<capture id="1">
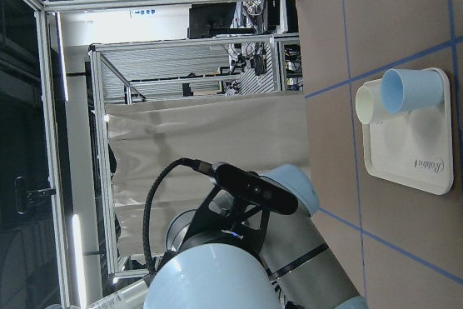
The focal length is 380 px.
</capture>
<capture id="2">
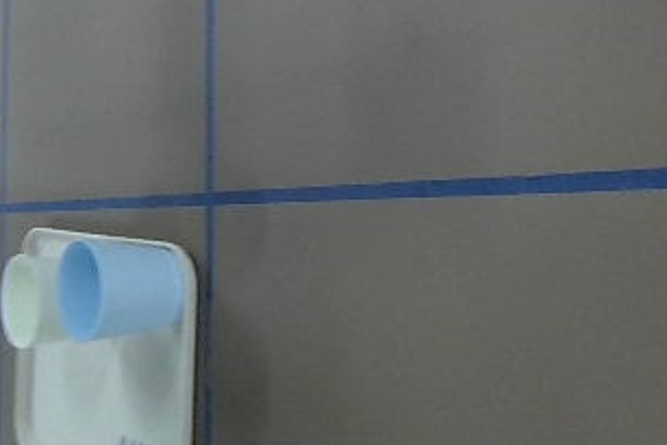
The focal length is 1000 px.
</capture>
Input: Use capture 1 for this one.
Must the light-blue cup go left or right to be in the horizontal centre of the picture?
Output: Left
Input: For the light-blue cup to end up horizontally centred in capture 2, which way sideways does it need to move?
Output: Right
